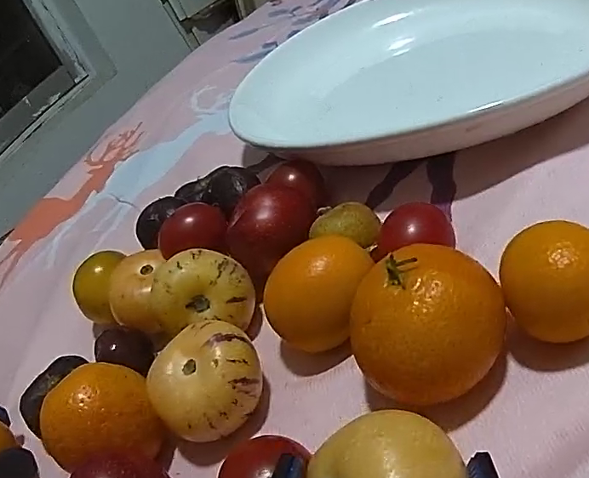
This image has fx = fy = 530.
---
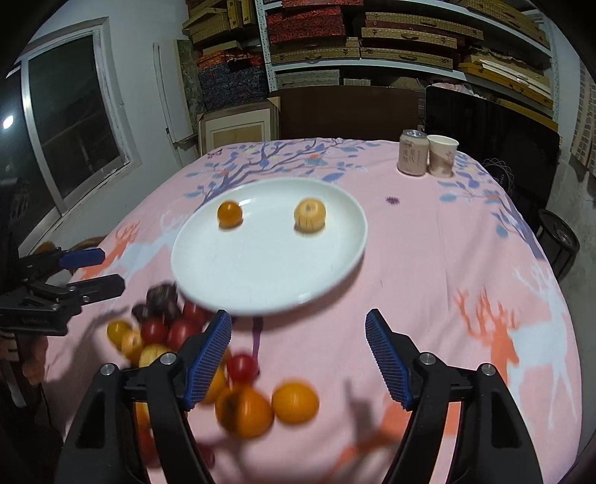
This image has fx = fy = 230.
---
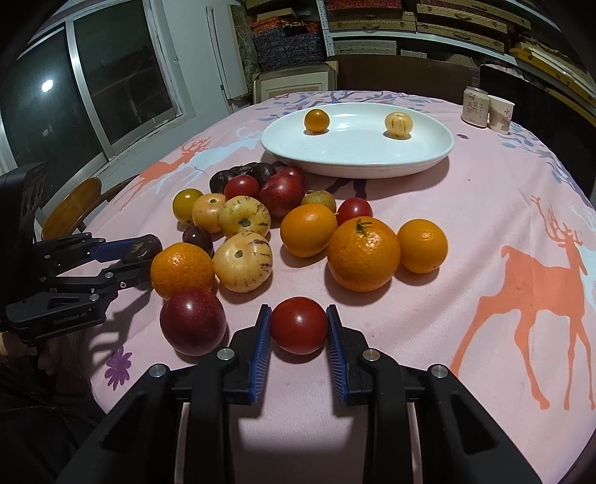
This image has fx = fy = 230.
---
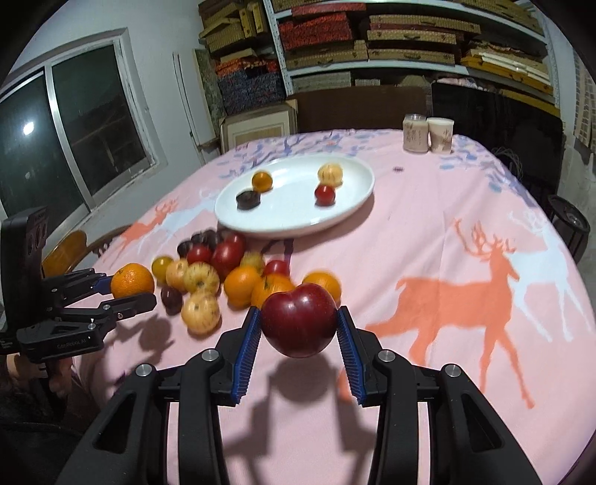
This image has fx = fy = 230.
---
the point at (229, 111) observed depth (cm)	155.8
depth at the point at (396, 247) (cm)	24.3
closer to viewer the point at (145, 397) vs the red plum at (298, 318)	point at (145, 397)
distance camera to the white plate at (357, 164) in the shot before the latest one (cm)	18.3
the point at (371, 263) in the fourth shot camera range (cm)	23.5
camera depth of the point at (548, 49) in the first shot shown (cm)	27.2
